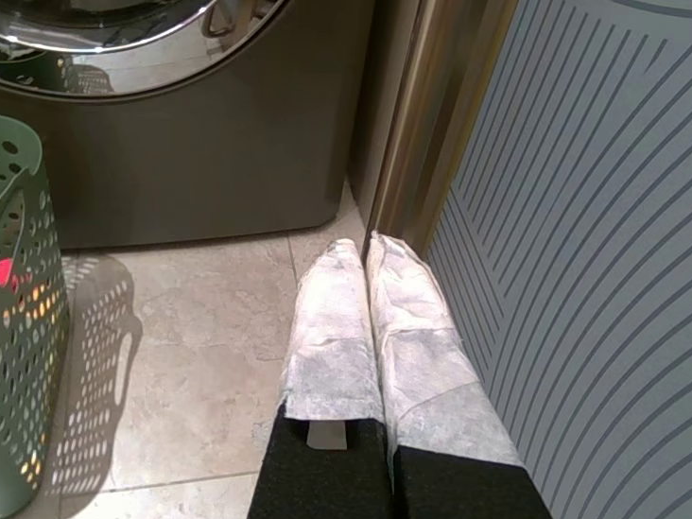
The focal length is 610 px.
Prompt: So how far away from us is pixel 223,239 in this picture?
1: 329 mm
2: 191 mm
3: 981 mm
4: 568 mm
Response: 3

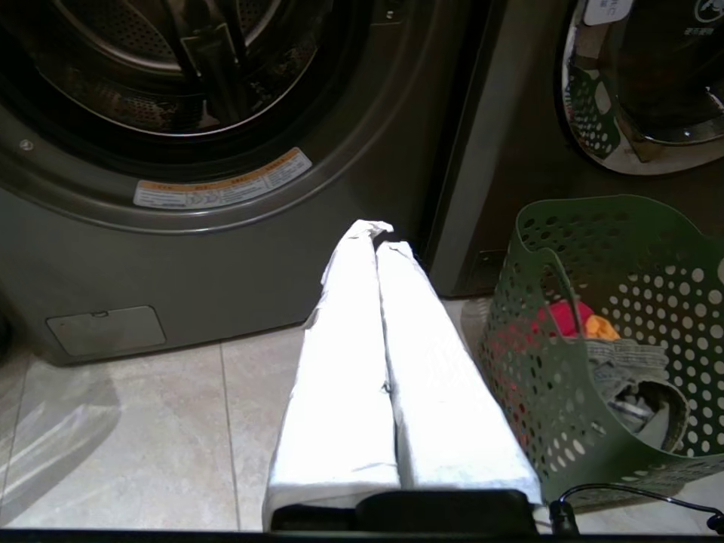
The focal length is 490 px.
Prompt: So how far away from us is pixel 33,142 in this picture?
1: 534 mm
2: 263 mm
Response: 1

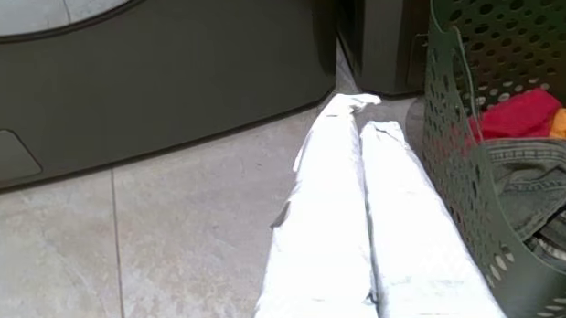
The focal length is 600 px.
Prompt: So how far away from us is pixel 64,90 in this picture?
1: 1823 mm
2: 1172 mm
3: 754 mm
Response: 3

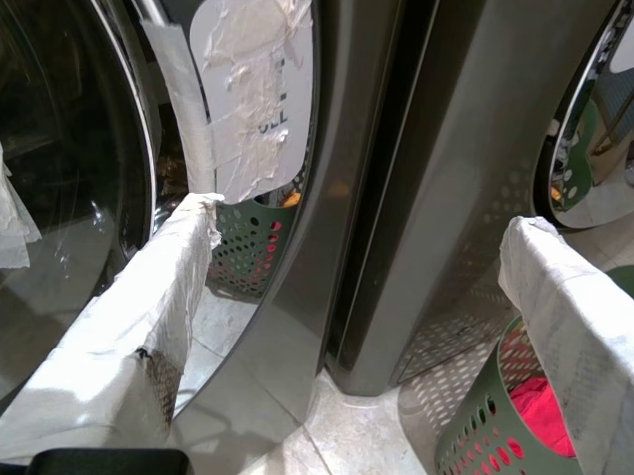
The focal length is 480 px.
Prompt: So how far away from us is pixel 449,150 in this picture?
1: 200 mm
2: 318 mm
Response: 2

